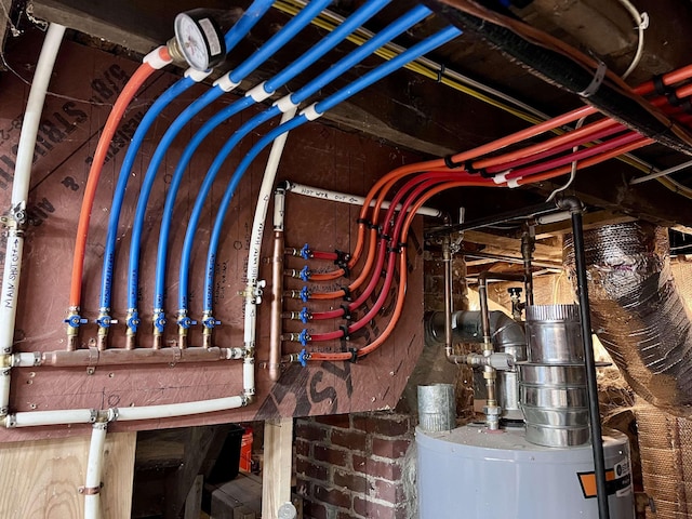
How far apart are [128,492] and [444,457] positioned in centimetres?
76

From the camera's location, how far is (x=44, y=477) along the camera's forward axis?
942 mm

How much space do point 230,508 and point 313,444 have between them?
647 millimetres

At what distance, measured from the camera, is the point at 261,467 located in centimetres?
329

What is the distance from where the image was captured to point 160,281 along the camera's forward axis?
1049 millimetres

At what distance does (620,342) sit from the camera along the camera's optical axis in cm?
212

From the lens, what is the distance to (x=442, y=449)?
4.36 feet

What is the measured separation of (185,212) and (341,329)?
51 cm

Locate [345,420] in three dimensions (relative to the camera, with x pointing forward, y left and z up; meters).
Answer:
(1.85, 0.00, -0.59)

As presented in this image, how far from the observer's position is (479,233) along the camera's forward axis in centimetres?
209

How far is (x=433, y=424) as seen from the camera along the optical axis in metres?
1.45

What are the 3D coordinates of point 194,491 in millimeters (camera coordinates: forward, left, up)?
(2455, 741, -1132)

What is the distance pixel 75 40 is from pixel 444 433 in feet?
4.30

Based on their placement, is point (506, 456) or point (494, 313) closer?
point (506, 456)

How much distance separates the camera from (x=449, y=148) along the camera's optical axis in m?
1.29

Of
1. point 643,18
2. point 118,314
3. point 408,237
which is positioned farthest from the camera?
point 408,237

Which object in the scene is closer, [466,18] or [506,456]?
[466,18]

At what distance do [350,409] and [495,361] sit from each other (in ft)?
1.54

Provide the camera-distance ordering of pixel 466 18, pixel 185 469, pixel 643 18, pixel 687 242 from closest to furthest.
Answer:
pixel 466 18, pixel 643 18, pixel 185 469, pixel 687 242

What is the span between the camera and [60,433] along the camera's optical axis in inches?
37.0

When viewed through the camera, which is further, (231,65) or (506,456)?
(506,456)

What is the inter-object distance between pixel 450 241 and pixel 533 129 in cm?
72

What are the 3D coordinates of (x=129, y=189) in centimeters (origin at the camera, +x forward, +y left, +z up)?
(105, 45, 15)
